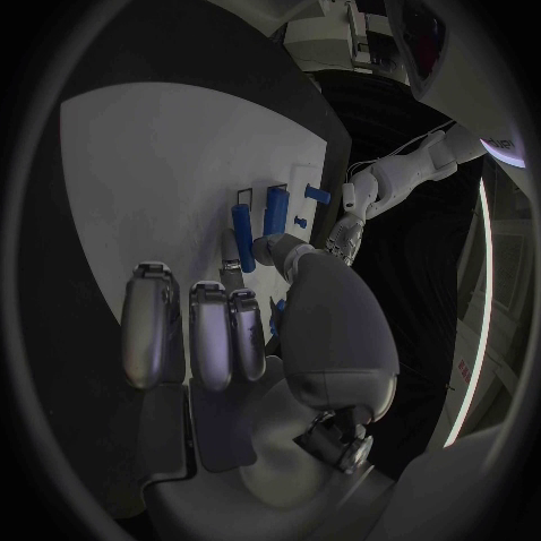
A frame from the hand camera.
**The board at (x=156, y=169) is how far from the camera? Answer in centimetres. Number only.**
7.3

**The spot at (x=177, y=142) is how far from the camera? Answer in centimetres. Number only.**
7.7

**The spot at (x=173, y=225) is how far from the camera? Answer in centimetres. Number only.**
9.7

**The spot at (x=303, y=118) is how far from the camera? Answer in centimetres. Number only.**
18.7

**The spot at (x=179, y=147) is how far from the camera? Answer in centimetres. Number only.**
8.0

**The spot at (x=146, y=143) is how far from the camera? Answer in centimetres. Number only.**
6.1

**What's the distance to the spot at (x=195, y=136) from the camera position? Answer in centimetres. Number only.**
8.5

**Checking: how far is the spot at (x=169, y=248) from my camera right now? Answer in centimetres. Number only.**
9.9

